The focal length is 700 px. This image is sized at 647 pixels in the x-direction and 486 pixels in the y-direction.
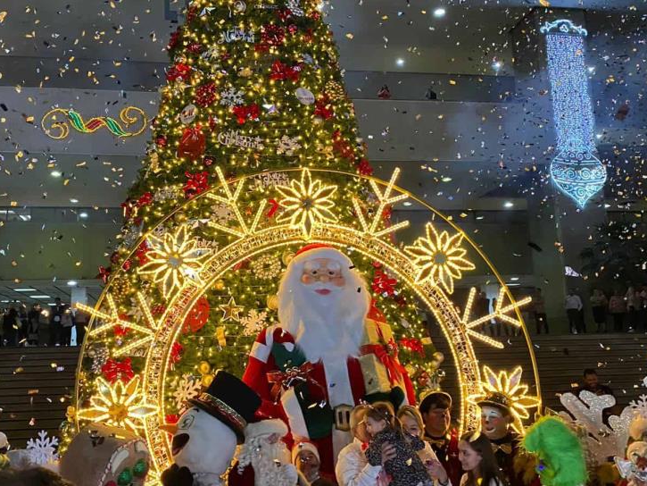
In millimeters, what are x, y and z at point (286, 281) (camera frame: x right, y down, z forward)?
(-253, 261, 4677)

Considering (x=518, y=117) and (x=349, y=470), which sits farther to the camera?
(x=518, y=117)

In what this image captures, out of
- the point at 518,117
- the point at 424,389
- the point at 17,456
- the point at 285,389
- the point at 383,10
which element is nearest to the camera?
the point at 17,456

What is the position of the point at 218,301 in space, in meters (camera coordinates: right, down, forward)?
(-0.83, 0.46, 5.47)

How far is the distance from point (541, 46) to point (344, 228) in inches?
447

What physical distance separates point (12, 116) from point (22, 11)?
199cm

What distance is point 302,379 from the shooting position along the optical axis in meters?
4.31

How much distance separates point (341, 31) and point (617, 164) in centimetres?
769

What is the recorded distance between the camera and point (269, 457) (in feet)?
10.9

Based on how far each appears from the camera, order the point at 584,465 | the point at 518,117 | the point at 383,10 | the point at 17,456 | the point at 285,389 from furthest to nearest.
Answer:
the point at 518,117
the point at 383,10
the point at 285,389
the point at 584,465
the point at 17,456

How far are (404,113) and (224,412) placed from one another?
37.7 ft

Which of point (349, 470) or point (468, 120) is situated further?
point (468, 120)

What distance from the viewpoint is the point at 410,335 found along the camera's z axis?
550 cm

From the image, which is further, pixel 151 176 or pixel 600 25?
pixel 600 25

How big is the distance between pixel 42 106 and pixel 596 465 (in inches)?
451

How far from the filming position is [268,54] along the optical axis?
5698 mm

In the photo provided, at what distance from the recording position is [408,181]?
1756 cm

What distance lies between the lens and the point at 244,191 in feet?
18.2

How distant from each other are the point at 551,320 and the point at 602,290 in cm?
118

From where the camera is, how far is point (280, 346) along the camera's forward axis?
4.48 metres

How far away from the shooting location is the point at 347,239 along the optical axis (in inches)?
170

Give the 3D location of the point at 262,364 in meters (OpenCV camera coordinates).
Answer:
(-0.39, 0.78, 4.47)

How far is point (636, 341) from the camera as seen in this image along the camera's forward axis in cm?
1236
